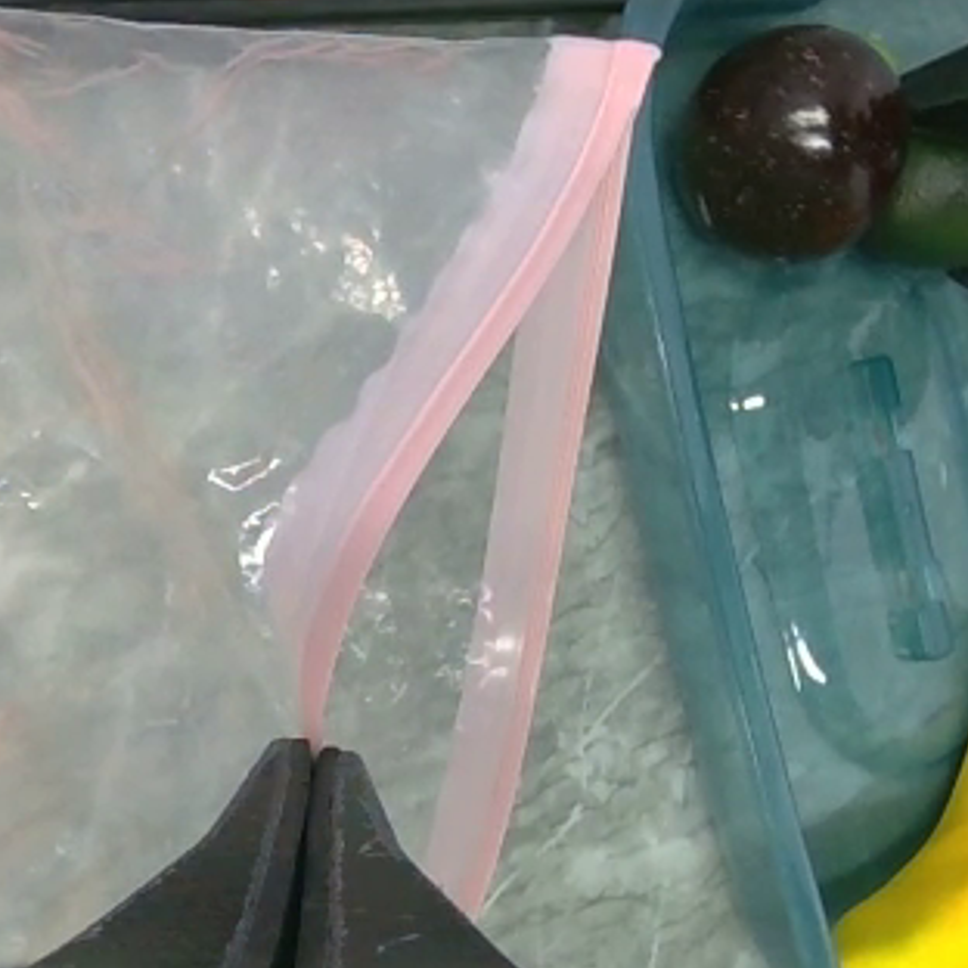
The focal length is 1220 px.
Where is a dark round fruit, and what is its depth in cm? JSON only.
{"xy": [795, 131], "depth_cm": 33.1}
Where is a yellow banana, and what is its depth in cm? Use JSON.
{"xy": [963, 904], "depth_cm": 35.7}
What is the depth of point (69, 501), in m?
0.319
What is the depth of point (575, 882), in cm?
37.2
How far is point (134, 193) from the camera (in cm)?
32.5
